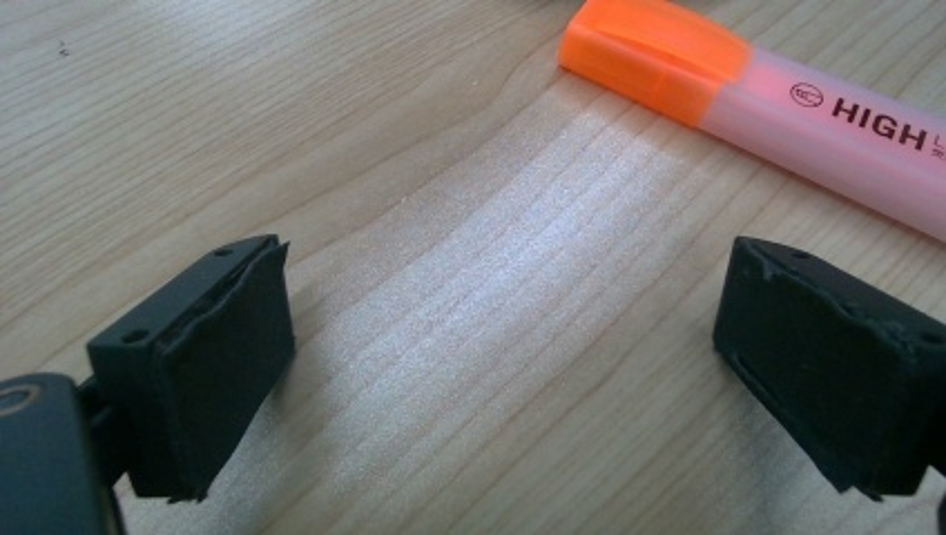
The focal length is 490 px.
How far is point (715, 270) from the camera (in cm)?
10.5
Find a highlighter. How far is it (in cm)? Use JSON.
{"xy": [770, 110], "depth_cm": 10.8}
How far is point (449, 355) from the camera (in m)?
0.097
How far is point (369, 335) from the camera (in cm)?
9.9
